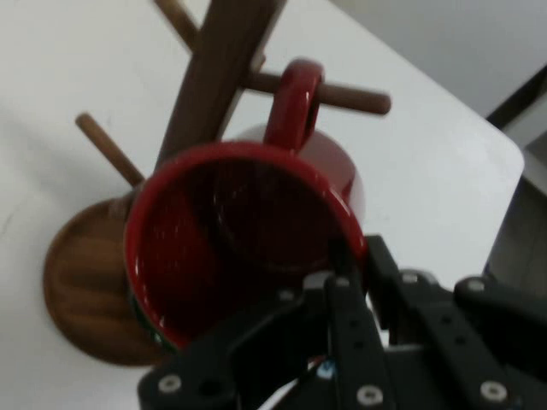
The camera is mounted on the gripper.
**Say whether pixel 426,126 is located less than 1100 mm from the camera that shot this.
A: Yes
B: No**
A

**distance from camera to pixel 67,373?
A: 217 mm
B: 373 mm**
B

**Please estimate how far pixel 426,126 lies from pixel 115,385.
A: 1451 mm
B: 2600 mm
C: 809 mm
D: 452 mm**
D

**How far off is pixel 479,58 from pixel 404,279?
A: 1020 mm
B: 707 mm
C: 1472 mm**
A

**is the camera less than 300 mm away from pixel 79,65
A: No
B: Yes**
A

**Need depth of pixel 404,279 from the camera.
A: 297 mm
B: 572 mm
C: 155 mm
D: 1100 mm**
C

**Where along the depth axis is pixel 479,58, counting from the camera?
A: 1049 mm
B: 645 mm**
A

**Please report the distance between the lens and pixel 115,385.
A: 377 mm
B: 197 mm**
A

